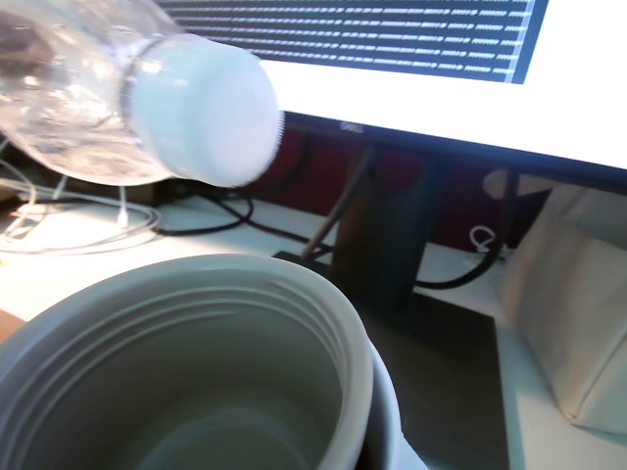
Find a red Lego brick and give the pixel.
I don't see a red Lego brick.

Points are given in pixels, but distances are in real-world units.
Checking: how far is the point at <450, 399> from the point at <467, 413>?
Approximately 1.2 cm.

i need the depth for the monitor seen at <411, 59>
About 15.8 cm from the camera.

